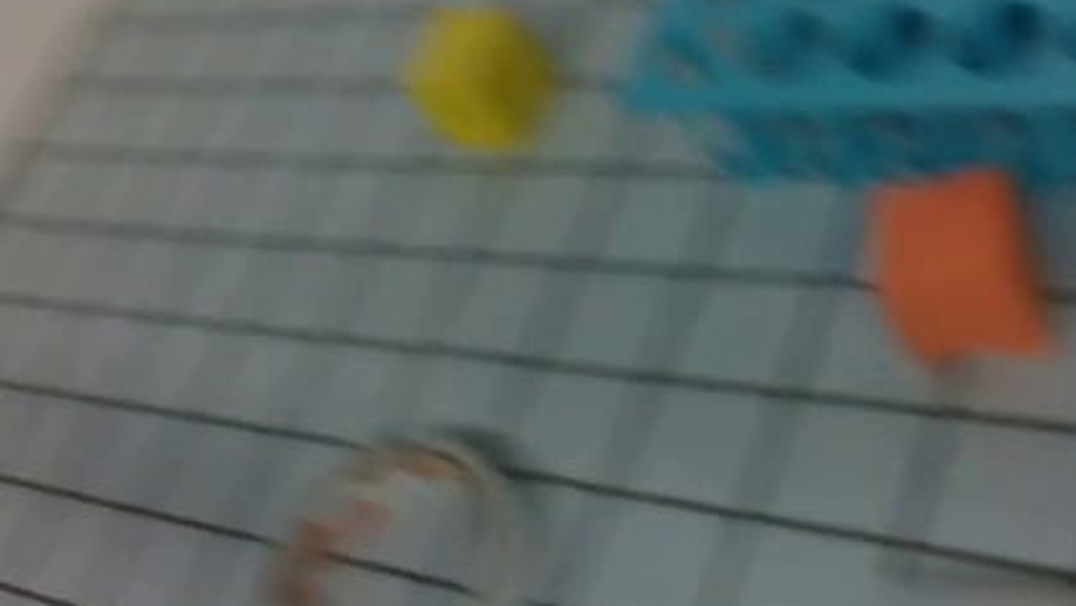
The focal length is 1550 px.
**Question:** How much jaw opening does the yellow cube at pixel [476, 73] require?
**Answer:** Around 50 millimetres

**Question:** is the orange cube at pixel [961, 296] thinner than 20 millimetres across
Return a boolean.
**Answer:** False

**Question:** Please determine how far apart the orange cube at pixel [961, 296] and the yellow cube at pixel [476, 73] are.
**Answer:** Around 212 millimetres

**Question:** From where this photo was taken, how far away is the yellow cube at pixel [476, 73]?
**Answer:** Around 534 millimetres

